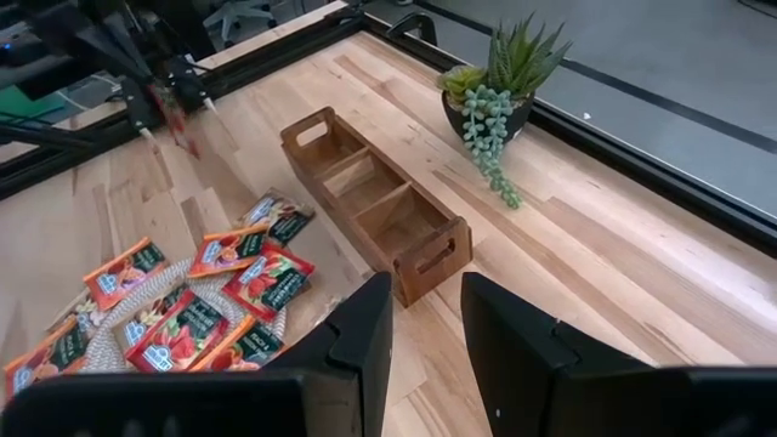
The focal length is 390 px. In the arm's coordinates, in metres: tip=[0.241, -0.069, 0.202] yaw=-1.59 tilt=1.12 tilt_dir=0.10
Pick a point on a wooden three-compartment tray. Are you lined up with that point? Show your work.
Wooden three-compartment tray: pixel (378, 206)
Spot straight below the gripper: below the picture
Offset right in the picture ≈ -0.065 m
Offset up in the picture ≈ 0.196 m
Picture right, in the arm's axes = (cos(yaw), sin(yaw)) = (cos(-1.59), sin(-1.59)) = (-0.019, -1.000)
Picture up, in the arm's axes = (-sin(yaw), cos(yaw)) = (1.000, -0.019)
Move = offset right × picture right + offset up × picture up = -0.065 × (-0.019, -1.000) + 0.196 × (1.000, -0.019) = (0.197, 0.061) m
New position = tip + move = (0.241, -0.069) + (0.197, 0.061) = (0.438, -0.008) m
Length of the move = √(0.197² + 0.061²) = 0.206 m
Lined up (within 0.02 m)? 0.206 ≥ 0.02, so no
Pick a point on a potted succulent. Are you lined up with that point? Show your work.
Potted succulent: pixel (498, 85)
Spot straight below the gripper: below the picture
Offset right in the picture ≈ 0.065 m
Offset up in the picture ≈ 0.306 m
Picture right, in the arm's axes = (cos(yaw), sin(yaw)) = (cos(-1.59), sin(-1.59)) = (-0.019, -1.000)
Picture up, in the arm's axes = (-sin(yaw), cos(yaw)) = (1.000, -0.019)
Move = offset right × picture right + offset up × picture up = 0.065 × (-0.019, -1.000) + 0.306 × (1.000, -0.019) = (0.305, -0.071) m
New position = tip + move = (0.241, -0.069) + (0.305, -0.071) = (0.546, -0.140) m
Length of the move = √(0.305² + (-0.071)²) = 0.313 m
Lined up (within 0.02 m)? 0.313 ≥ 0.02, so no
